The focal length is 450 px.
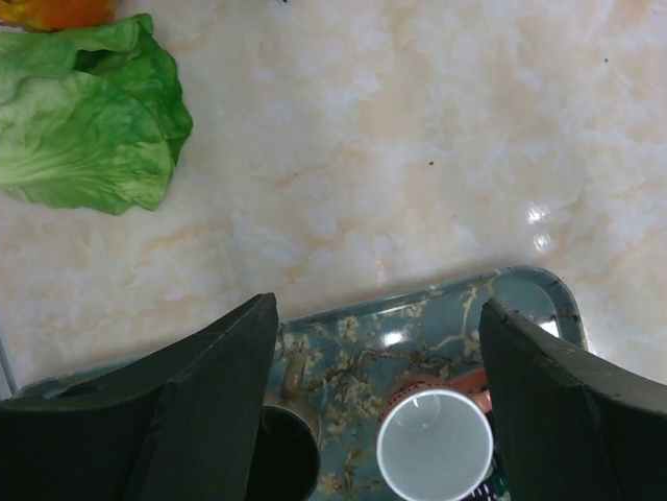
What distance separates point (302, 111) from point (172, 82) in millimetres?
97

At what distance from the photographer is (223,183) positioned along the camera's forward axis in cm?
36.0

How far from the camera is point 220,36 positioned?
14.19 inches

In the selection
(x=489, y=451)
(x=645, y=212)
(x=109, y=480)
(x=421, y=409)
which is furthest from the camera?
(x=645, y=212)

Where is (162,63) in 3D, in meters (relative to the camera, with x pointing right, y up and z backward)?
(-0.122, 0.134, -0.333)

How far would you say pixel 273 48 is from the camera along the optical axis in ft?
1.175

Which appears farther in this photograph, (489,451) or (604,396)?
(489,451)

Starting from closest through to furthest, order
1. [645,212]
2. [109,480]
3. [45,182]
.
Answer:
[109,480] < [45,182] < [645,212]

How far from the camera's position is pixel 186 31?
362mm

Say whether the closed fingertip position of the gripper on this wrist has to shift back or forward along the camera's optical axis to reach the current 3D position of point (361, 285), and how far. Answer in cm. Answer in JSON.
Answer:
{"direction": "forward", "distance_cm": 20.5}

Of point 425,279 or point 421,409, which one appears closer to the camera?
point 421,409

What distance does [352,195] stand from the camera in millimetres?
354

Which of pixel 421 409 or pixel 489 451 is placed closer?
pixel 489 451

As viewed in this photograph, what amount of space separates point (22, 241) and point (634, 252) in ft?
1.586

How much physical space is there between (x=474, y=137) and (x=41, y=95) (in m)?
0.289

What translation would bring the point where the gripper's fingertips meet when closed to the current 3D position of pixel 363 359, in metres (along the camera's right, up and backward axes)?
(0.010, -0.065, -0.199)

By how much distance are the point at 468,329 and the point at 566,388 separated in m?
0.277

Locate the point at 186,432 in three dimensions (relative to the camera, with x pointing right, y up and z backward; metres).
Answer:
(-0.027, -0.033, -0.084)

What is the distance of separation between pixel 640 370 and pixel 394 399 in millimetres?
223

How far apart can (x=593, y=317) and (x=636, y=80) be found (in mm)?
196

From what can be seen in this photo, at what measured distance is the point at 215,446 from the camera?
98 mm

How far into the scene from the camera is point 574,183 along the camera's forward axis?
1.131 ft

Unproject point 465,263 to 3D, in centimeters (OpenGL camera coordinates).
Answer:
(10.5, -1.0, -34.9)

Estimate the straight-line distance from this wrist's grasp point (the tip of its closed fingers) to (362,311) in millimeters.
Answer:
200

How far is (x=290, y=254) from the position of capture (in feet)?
1.171

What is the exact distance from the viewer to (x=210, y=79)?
36.1cm

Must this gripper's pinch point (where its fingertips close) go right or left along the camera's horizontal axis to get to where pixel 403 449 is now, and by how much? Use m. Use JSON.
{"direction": "right", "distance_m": 0.029}
